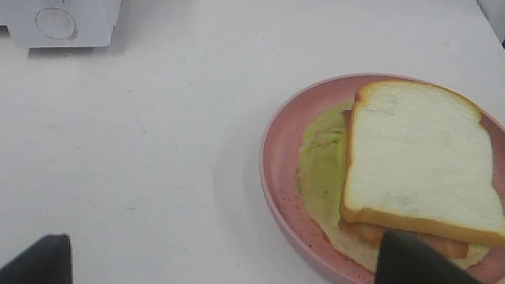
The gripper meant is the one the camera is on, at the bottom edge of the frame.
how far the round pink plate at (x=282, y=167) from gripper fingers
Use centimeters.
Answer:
Looks like 31.8 cm.
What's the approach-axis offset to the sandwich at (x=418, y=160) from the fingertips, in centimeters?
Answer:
24.7 cm ahead.
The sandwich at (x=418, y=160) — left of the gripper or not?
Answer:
no
